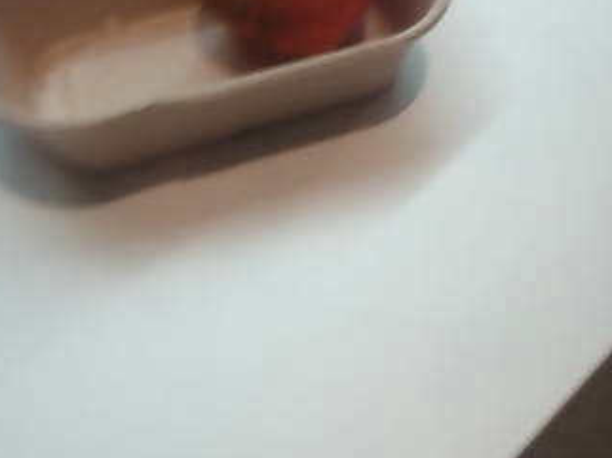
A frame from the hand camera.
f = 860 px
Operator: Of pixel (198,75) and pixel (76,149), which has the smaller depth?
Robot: pixel (76,149)
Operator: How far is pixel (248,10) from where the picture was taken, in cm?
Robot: 33.0
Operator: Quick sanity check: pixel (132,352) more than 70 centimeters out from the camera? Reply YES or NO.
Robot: NO.
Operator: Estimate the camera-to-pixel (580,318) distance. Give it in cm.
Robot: 30.6
